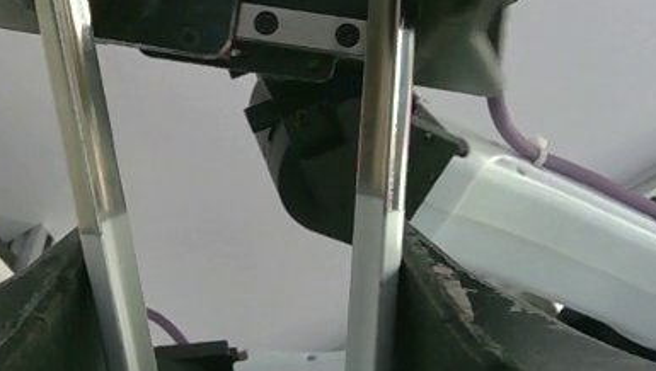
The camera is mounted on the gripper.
[INFO] pixel <317, 155> depth from viewpoint: 262mm
[INFO] pixel <631, 320> camera distance: 370mm
[INFO] depth order pixel <288, 295> vs pixel <138, 28> - farther: pixel <288, 295>
[INFO] pixel <336, 51> observed depth: 176mm
[INFO] pixel <508, 307> depth: 99mm
